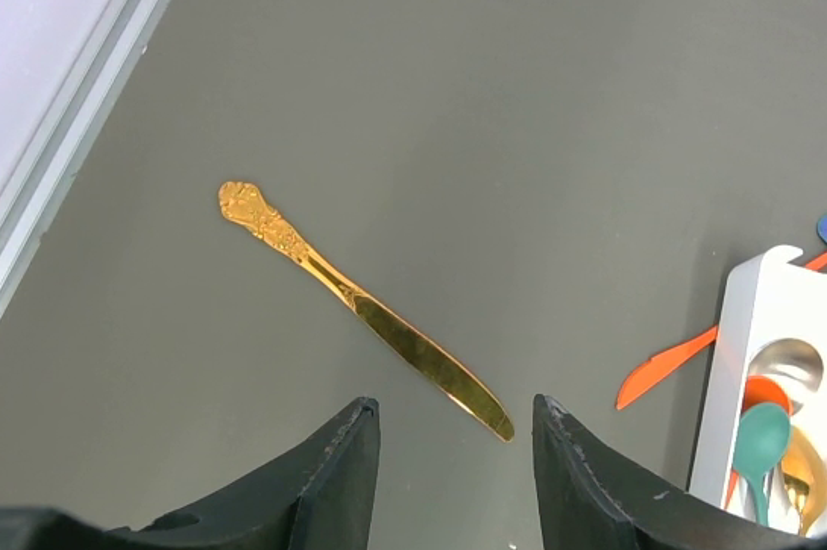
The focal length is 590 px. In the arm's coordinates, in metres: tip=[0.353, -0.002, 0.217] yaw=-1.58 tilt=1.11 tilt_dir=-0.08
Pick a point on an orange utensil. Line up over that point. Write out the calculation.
Orange utensil: pixel (662, 364)
Where the gripper would land: (411, 448)
Offset right in the picture ≈ 0.153 m
Offset up in the picture ≈ 0.050 m
Picture right, in the arm's axes = (cos(yaw), sin(yaw)) = (cos(-1.58), sin(-1.58)) = (-0.009, -1.000)
Picture up, in the arm's axes = (-sin(yaw), cos(yaw)) = (1.000, -0.009)
Move = offset right · picture right + offset up · picture up = 0.153 · (-0.009, -1.000) + 0.050 · (1.000, -0.009) = (0.049, -0.153) m
Target = tip + move = (0.353, -0.002) + (0.049, -0.153) = (0.402, -0.155) m
Distance to move = √(0.049² + (-0.153)²) = 0.161 m
Lined up to begin with (within 0.02 m)? 0.161 ≥ 0.02, so no
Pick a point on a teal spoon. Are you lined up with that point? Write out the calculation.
Teal spoon: pixel (764, 435)
Where the gripper would land: (411, 448)
Offset right in the picture ≈ 0.194 m
Offset up in the picture ≈ 0.006 m
Picture right, in the arm's axes = (cos(yaw), sin(yaw)) = (cos(-1.58), sin(-1.58)) = (-0.009, -1.000)
Picture up, in the arm's axes = (-sin(yaw), cos(yaw)) = (1.000, -0.009)
Move = offset right · picture right + offset up · picture up = 0.194 · (-0.009, -1.000) + 0.006 · (1.000, -0.009) = (0.004, -0.194) m
Target = tip + move = (0.353, -0.002) + (0.004, -0.194) = (0.357, -0.196) m
Distance to move = √(0.004² + (-0.194)²) = 0.194 m
Lined up (within 0.02 m)? 0.194 ≥ 0.02, so no
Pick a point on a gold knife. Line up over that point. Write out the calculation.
Gold knife: pixel (245, 205)
Where the gripper would land: (411, 448)
Offset right in the picture ≈ -0.102 m
Offset up in the picture ≈ 0.143 m
Picture right, in the arm's axes = (cos(yaw), sin(yaw)) = (cos(-1.58), sin(-1.58)) = (-0.009, -1.000)
Picture up, in the arm's axes = (-sin(yaw), cos(yaw)) = (1.000, -0.009)
Move = offset right · picture right + offset up · picture up = -0.102 · (-0.009, -1.000) + 0.143 · (1.000, -0.009) = (0.144, 0.101) m
Target = tip + move = (0.353, -0.002) + (0.144, 0.101) = (0.497, 0.099) m
Distance to move = √(0.144² + 0.101²) = 0.176 m
Lined up to begin with (within 0.02 m)? 0.176 ≥ 0.02, so no
